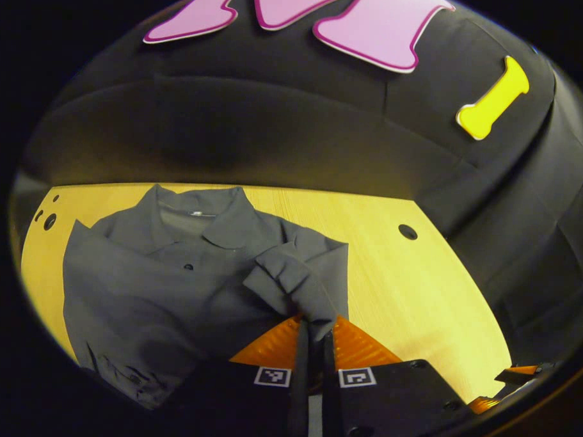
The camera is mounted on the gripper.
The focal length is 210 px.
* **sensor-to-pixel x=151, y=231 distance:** 8.7 inches.
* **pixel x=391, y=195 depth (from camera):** 16.9 inches.
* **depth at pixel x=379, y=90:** 7.3 inches.
